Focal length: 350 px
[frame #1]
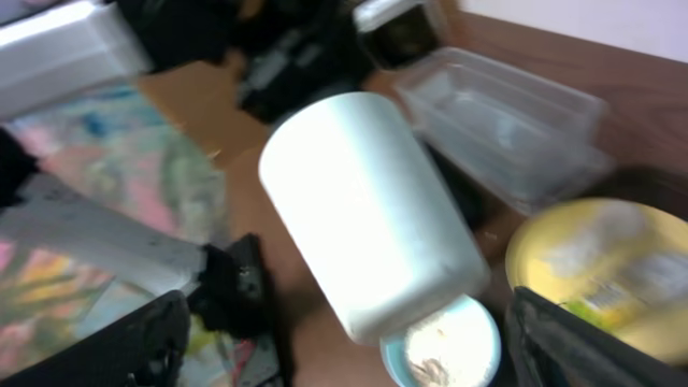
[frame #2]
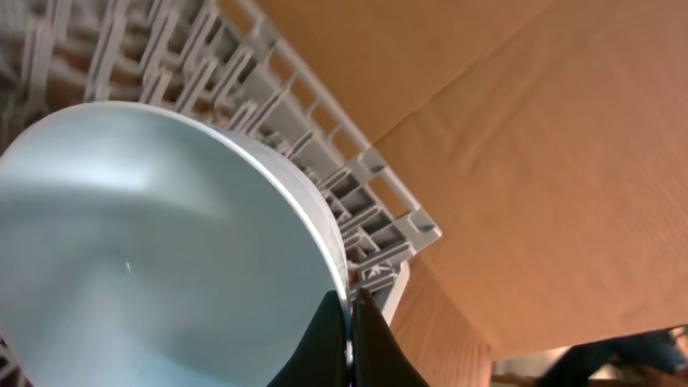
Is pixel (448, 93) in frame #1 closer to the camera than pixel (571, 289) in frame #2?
no
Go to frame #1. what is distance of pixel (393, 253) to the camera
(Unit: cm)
12.9 centimetres
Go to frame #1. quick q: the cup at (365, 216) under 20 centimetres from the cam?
yes
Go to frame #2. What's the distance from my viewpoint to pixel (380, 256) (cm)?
44.6 centimetres
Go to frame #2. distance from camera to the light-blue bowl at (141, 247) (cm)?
14.2 centimetres
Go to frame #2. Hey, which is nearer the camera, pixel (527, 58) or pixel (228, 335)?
pixel (228, 335)
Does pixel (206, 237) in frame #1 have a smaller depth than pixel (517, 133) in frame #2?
no
